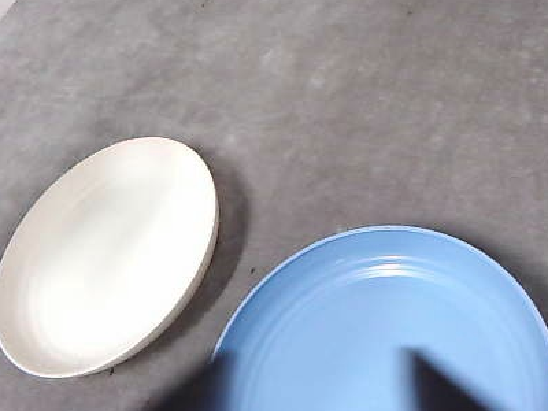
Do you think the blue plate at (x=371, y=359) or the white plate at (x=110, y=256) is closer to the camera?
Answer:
the blue plate
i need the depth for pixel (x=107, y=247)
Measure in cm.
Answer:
50.0 centimetres
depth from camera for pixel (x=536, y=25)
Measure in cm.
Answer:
42.1 centimetres
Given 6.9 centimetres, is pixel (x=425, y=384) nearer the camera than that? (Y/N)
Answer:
N
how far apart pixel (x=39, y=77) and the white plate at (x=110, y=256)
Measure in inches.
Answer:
11.7 inches
